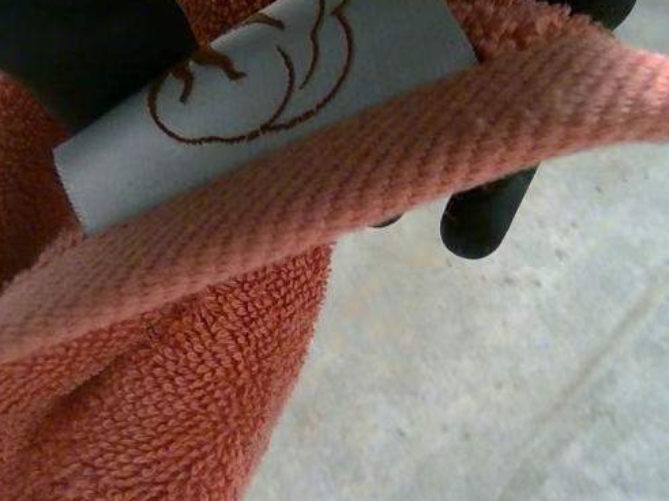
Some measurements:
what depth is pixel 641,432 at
67.8cm
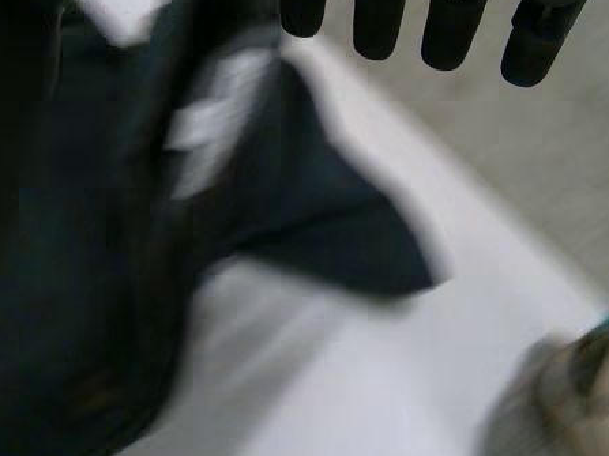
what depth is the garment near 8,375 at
22.3cm
